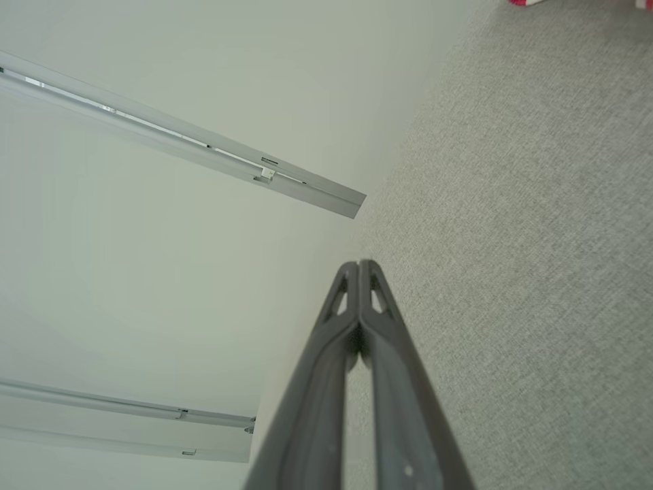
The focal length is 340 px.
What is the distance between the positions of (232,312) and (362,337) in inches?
37.57

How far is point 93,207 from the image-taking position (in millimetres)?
763

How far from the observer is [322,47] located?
615 mm

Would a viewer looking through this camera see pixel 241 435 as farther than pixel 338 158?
Yes

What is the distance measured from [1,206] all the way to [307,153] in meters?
0.678

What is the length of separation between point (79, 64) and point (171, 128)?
0.181m

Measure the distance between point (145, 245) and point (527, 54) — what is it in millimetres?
847

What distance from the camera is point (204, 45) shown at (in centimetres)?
60.6

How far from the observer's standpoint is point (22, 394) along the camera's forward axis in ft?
3.561

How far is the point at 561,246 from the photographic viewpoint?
0.156 meters

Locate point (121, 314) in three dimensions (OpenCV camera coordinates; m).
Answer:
(-0.562, 0.190, 0.943)

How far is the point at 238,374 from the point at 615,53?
1.195 meters

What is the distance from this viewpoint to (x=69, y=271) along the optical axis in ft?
2.792

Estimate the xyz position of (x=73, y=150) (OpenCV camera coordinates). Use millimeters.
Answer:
(-509, -191, 688)

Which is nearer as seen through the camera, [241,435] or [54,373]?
[54,373]

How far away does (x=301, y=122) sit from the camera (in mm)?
693

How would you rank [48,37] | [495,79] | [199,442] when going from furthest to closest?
[199,442] → [48,37] → [495,79]

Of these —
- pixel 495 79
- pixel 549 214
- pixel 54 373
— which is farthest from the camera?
pixel 54 373

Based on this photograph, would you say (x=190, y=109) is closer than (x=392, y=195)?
No

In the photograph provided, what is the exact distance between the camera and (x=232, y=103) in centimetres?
66.6

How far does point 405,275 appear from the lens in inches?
10.85

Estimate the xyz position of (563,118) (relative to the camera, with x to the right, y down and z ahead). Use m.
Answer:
(0.131, -0.070, 0.175)

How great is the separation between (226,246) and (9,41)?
543 mm
